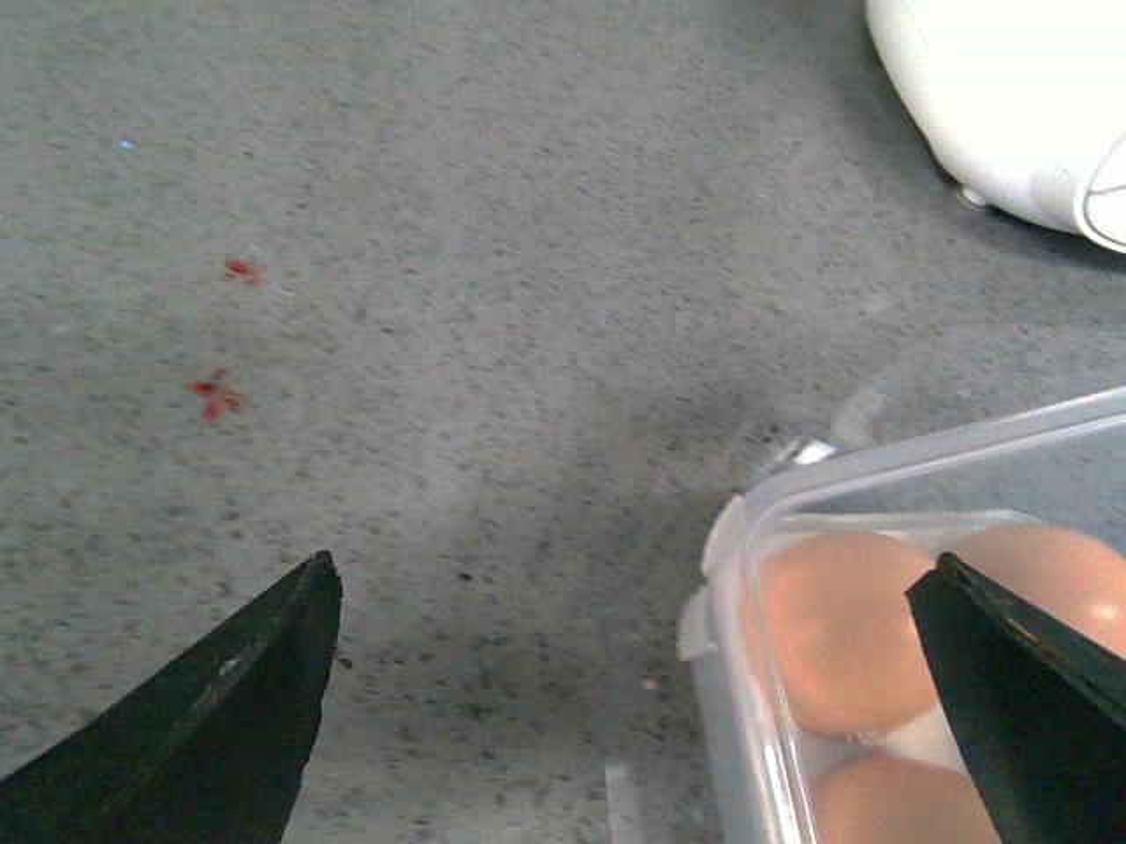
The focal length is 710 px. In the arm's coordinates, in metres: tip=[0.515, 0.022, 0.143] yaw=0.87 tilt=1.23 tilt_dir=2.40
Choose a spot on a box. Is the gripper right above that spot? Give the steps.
Box: pixel (1042, 465)
Spot straight below the gripper: (555, 747)
Offset right in the image ≈ 0.167 m
Offset up in the image ≈ 0.097 m
Image right, in the arm's axes = (cos(yaw), sin(yaw)) = (cos(0.87), sin(0.87)) = (0.645, 0.764)
Image up, in the arm's axes = (-sin(yaw), cos(yaw)) = (-0.764, 0.645)
Move = offset right × image right + offset up × image up = 0.167 × (0.645, 0.764) + 0.097 × (-0.764, 0.645) = (0.034, 0.190) m
Goal = tip + move = (0.515, 0.022) + (0.034, 0.190) = (0.549, 0.212) m
Length of the move = √(0.034² + 0.190²) = 0.193 m
Lined up (within 0.02 m)? 0.193 ≥ 0.02, so no
